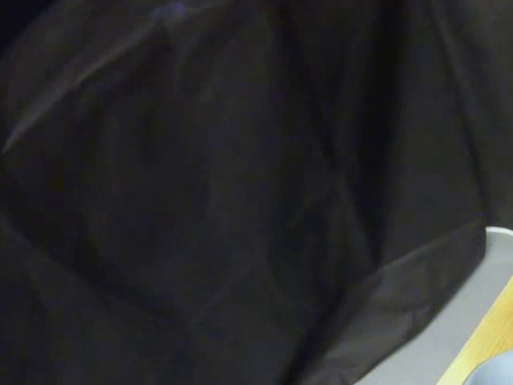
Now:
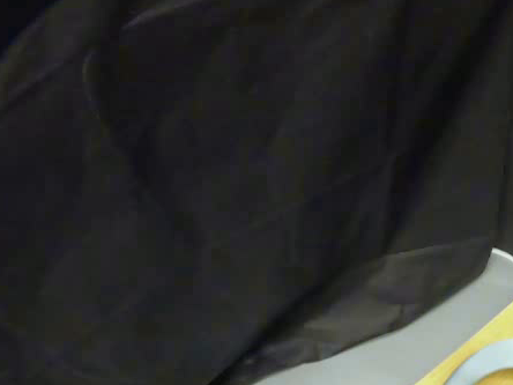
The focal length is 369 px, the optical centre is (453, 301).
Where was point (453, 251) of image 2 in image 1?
[447, 244]
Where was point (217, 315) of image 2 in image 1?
[231, 374]
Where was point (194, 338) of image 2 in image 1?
out of view
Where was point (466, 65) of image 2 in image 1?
[382, 58]
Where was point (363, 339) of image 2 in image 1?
[388, 354]
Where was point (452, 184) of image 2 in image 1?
[419, 180]
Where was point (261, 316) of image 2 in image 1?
[274, 363]
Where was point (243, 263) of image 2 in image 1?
[233, 320]
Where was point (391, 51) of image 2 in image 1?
[292, 71]
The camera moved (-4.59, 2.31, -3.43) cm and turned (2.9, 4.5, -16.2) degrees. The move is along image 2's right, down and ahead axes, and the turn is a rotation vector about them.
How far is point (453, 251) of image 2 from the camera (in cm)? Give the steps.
Match in image 1: (447, 244)
Lens distortion: too large to triangulate
Depth ~ 89.3 cm
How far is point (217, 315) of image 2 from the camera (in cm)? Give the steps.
Match in image 1: (231, 374)
Lens distortion: too large to triangulate
Depth ~ 51.6 cm
